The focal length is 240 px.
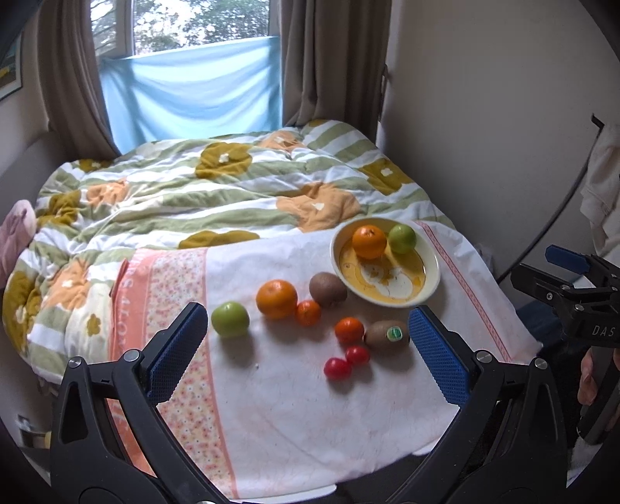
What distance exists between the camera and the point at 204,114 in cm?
123.4

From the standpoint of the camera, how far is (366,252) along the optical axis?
389mm

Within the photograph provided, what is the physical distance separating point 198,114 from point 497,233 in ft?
5.543

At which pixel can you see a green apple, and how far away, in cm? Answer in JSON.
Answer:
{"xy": [402, 239], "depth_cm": 39.8}

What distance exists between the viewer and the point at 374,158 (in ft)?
3.373

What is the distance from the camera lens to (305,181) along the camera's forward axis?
87.7cm

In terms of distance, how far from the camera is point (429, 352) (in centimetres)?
8.2

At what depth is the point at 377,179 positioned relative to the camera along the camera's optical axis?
939mm

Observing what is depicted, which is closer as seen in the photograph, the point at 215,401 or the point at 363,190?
the point at 215,401

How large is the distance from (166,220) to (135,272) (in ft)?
1.407

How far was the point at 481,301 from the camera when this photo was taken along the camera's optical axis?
356 millimetres

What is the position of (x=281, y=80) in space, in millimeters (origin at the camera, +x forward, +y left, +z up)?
(1111, 147, 868)

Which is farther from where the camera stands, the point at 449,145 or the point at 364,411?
the point at 449,145

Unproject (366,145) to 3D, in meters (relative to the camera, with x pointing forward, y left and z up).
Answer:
(1.070, -0.282, 0.446)

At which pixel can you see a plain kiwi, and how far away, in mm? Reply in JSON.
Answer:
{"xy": [328, 289], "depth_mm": 333}

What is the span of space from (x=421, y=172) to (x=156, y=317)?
1268 millimetres

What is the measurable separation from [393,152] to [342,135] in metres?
0.413

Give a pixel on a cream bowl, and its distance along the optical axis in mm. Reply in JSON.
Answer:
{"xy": [432, 271], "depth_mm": 377}

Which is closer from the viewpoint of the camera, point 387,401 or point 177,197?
point 387,401

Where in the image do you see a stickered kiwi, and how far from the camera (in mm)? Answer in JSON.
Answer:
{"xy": [386, 334], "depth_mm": 284}

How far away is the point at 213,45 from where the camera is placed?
959 millimetres
